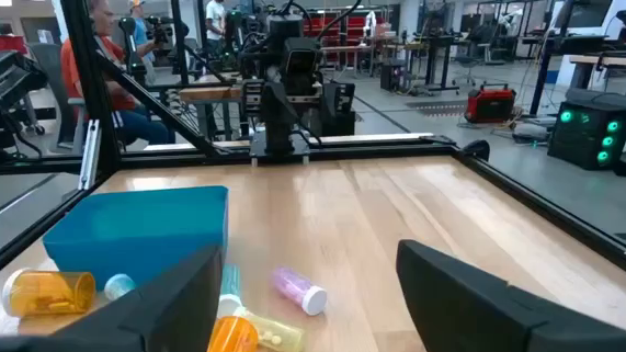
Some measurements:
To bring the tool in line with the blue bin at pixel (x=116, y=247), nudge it left.
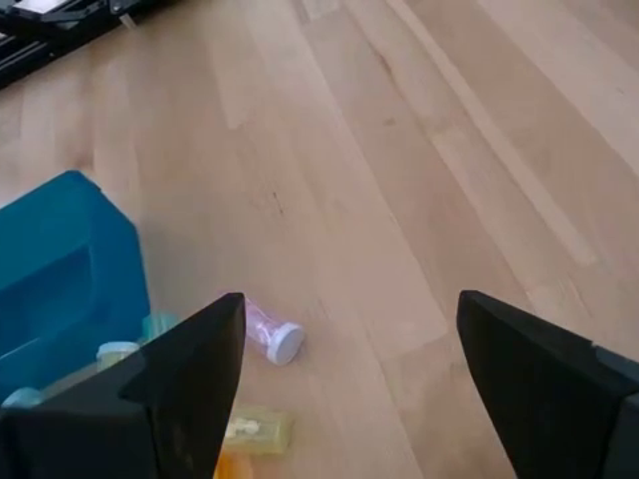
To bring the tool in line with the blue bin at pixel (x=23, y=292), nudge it left.
